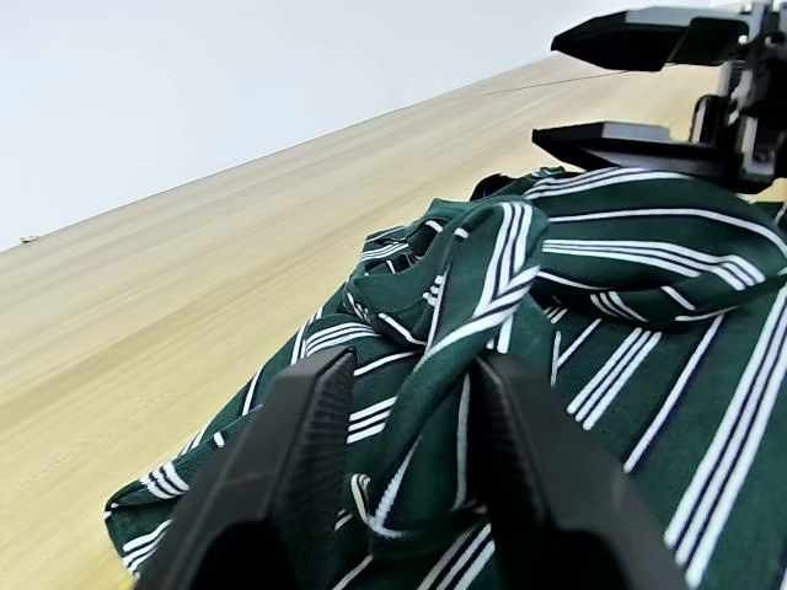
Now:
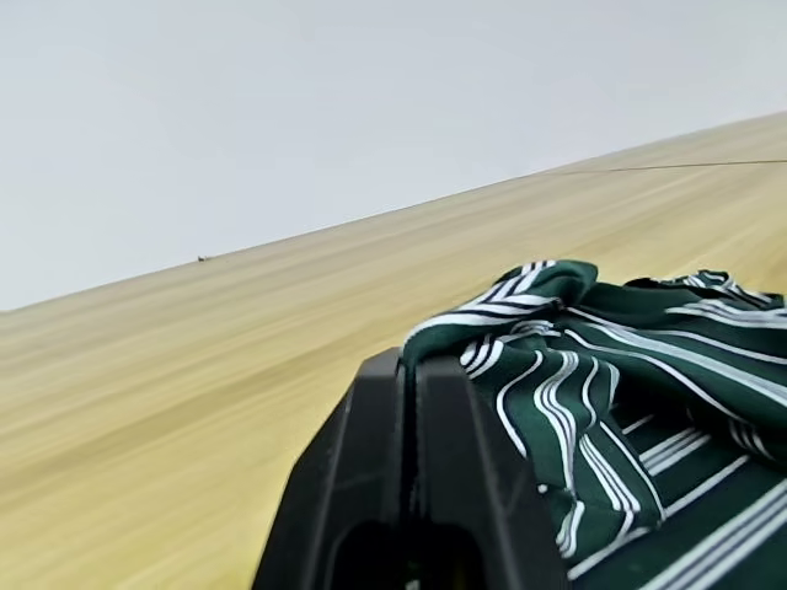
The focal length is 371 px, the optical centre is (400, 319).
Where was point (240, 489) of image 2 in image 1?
[38, 511]
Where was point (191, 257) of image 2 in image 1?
[11, 240]
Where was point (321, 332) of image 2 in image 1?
[165, 301]
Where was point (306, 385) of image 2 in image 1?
[138, 367]
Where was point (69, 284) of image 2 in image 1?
out of view
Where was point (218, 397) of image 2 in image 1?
[23, 403]
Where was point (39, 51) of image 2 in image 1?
out of view
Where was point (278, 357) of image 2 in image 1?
[107, 340]
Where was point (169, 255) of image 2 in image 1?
out of view
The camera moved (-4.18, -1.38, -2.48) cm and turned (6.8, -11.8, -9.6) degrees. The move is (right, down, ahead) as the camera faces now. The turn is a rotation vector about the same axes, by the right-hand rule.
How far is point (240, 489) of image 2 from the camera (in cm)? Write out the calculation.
Same point in image 1: (38, 511)
Lens distortion: small
Without the rotation = (38, 511) rotated by (-6.8, 11.8, 9.6) degrees = (124, 481)
Parallax in x = 124 - 240 = -116 px
Pixels from centre = 124 - 400 = -276 px
Depth = (focal length * move right - pixels from centre * move ahead) / parallax = (371 * (-4.18) - (-276) * (-2.48)) / (-116) = (-1550.78 - 684.48) / (-116) = -2235.26 / (-116) = 19.3 cm
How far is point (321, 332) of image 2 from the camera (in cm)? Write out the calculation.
Same point in image 1: (165, 301)
Lens distortion: small
Without the rotation = (165, 301) rotated by (-6.8, 11.8, 9.6) degrees = (263, 316)
Parallax in x = 263 - 321 = -58 px
Pixels from centre = 263 - 400 = -137 px
Depth = (focal length * move right - pixels from centre * move ahead) / parallax = (371 * (-4.18) - (-137) * (-2.48)) / (-58) = (-1550.78 - 339.76) / (-58) = -1890.54 / (-58) = 32.6 cm
